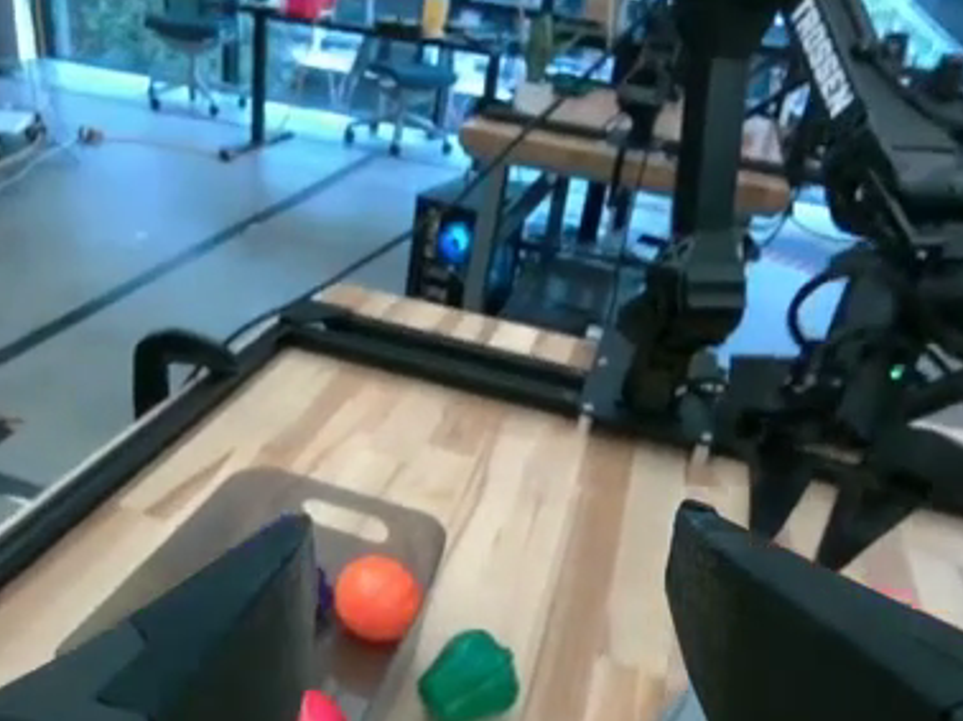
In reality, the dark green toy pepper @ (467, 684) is 2 inches wide.
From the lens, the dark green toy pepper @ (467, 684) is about 17 inches away.
